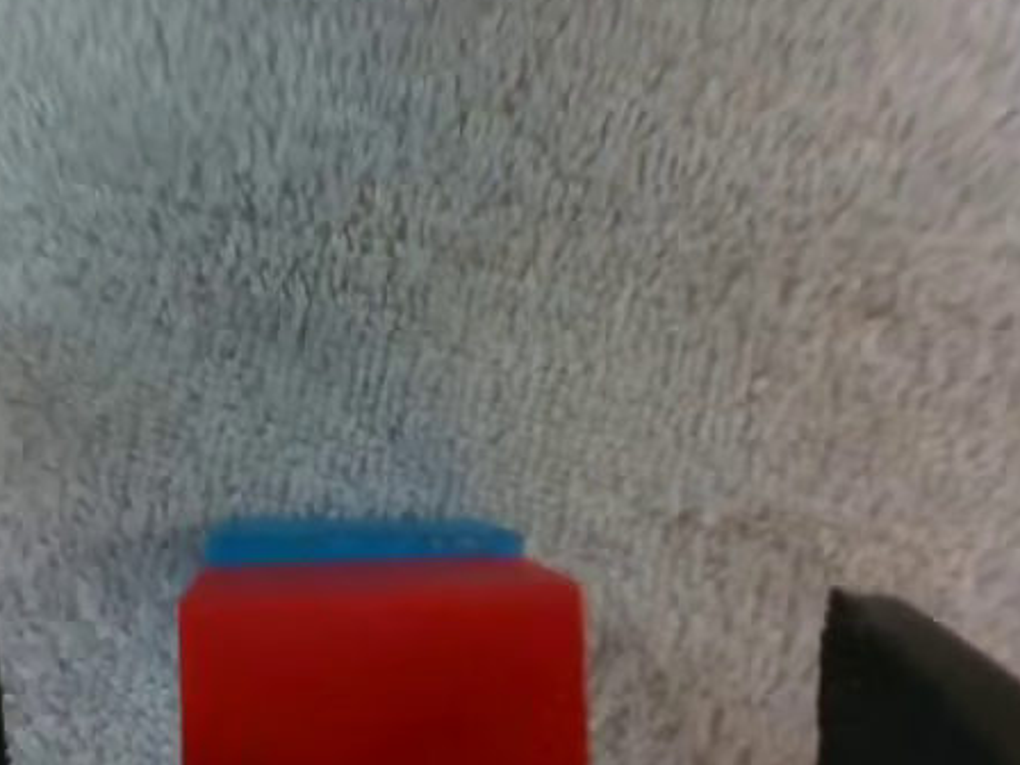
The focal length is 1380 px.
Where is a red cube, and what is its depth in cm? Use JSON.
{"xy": [383, 706], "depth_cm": 13.5}
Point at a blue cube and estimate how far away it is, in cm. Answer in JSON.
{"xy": [360, 540], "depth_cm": 17.7}
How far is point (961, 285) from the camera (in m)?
0.218
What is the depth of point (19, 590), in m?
0.210
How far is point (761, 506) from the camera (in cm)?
21.5
